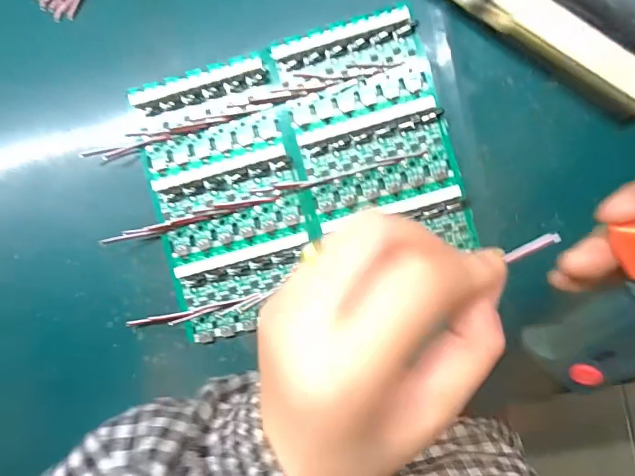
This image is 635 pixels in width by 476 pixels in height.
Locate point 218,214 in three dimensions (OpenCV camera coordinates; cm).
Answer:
(-7.0, -1.7, 29.2)

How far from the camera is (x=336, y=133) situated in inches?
11.35

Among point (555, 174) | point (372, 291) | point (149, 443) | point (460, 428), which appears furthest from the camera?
point (460, 428)

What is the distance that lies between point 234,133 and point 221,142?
11 mm

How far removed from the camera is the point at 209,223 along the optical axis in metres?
0.291

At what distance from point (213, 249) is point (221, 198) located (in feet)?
0.120

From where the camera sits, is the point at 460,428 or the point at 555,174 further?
the point at 460,428

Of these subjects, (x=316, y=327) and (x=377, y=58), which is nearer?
(x=316, y=327)

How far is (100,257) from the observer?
291mm

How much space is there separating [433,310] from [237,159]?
204 mm

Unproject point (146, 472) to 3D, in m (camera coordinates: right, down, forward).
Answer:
(-0.075, 0.103, 0.175)

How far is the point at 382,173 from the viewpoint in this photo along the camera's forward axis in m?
0.293

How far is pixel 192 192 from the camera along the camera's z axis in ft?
0.954

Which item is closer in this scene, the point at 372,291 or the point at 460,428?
the point at 372,291

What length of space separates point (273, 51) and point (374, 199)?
124mm

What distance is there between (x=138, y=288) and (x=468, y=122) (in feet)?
0.864

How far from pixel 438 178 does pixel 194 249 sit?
0.582 feet

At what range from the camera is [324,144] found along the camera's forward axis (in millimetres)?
289

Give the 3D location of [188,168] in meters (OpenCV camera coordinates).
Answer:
(-0.091, -0.049, 0.289)

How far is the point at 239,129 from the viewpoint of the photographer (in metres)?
0.294

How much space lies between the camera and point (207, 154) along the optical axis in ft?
0.963

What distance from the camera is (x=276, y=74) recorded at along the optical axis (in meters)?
0.294

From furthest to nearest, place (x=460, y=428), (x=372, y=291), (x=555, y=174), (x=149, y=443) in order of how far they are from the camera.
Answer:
(x=460, y=428), (x=555, y=174), (x=149, y=443), (x=372, y=291)
